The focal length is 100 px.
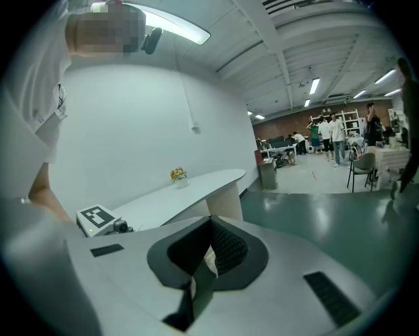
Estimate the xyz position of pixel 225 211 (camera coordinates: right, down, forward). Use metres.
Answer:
(0.114, 0.321, 0.683)

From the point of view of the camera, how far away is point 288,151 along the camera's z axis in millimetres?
3604

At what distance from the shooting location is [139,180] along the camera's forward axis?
2.280 ft

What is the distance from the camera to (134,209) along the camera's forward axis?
0.473 m

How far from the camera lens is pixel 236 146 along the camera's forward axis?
1726mm

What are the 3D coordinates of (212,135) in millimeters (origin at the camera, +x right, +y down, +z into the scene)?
(36, -440, 1330)

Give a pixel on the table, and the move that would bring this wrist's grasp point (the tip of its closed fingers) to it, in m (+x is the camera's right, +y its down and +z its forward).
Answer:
(190, 187), offset (-0.132, 0.083, 0.558)

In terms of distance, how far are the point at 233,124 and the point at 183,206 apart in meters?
1.756

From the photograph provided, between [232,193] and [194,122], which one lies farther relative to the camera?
[194,122]

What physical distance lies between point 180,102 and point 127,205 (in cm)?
112.7

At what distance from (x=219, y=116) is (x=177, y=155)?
997 millimetres

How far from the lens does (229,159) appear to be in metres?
1.558

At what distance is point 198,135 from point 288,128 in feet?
18.676

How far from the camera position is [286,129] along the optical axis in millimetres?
4414

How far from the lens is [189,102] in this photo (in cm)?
108.2

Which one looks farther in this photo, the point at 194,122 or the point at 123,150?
the point at 194,122

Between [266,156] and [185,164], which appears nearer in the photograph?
[185,164]

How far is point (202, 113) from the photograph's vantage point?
1.227 meters
